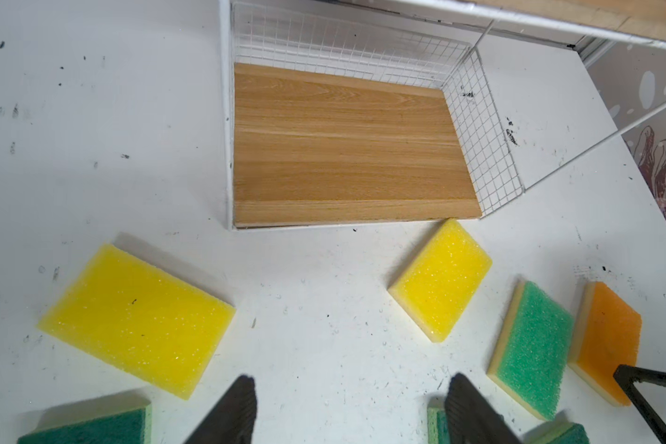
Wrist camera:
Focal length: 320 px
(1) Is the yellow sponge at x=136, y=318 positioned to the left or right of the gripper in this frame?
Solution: Left.
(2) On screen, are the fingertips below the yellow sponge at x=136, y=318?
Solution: Yes.
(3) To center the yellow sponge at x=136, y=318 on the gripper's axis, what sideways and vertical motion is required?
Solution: Left 15.9 centimeters / down 8.8 centimeters.
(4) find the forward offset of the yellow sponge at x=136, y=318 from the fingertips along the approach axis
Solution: About 11.8 centimeters.
